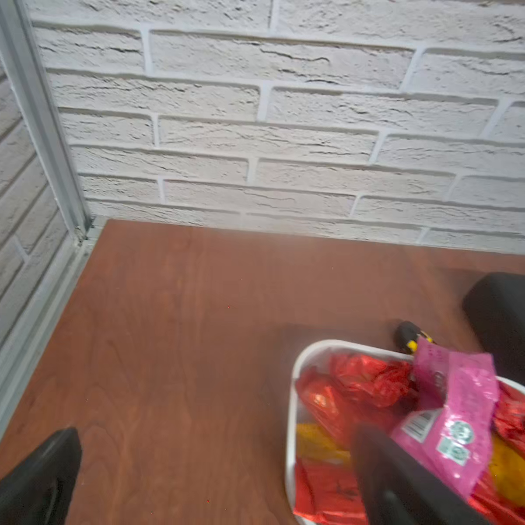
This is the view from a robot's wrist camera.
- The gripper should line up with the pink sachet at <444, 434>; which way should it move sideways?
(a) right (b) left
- (a) right
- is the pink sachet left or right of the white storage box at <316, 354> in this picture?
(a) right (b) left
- (a) right
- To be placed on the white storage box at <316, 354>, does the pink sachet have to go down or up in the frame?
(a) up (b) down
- (a) up
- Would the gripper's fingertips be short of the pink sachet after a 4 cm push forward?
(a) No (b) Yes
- (b) Yes
